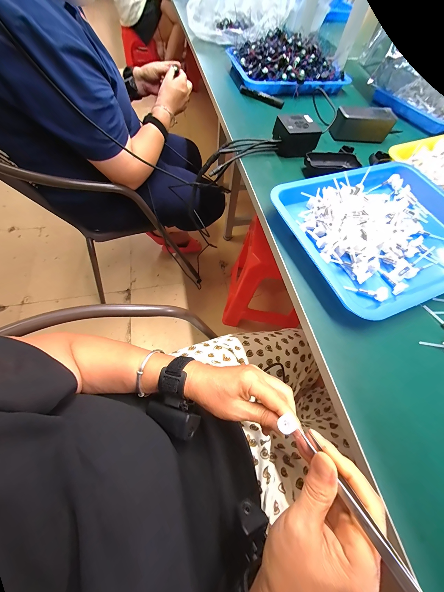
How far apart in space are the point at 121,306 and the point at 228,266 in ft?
2.928

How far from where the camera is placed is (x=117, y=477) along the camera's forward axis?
190 millimetres

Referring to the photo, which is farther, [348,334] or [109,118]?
[109,118]

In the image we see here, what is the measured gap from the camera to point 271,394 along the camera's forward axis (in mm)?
231

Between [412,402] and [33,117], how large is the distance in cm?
80.2

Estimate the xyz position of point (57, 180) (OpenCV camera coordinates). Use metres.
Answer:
(-0.406, -0.286, 0.520)

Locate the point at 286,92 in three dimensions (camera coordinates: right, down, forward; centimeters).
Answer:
(18.0, -57.2, 59.0)

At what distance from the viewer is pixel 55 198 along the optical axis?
64.3 cm

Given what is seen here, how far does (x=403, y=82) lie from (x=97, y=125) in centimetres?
83.7

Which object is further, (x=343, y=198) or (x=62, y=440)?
(x=343, y=198)

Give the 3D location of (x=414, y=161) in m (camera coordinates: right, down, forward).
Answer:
(0.417, -0.292, 0.456)

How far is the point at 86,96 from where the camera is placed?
1.370 ft

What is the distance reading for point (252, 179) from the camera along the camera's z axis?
0.414 meters

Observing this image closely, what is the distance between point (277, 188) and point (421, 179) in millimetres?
291

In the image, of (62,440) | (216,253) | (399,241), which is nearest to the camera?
(62,440)

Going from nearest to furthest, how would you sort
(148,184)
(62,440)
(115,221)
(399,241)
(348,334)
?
(62,440)
(348,334)
(399,241)
(148,184)
(115,221)

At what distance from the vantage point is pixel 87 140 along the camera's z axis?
1.580ft

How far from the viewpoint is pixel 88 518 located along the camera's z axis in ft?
0.531

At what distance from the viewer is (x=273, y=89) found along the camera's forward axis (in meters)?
0.590

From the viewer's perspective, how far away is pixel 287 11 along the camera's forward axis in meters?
0.738

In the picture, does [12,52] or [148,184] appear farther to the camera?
[148,184]

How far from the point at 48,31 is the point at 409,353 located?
0.774 metres

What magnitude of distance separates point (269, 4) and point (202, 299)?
116.7 cm
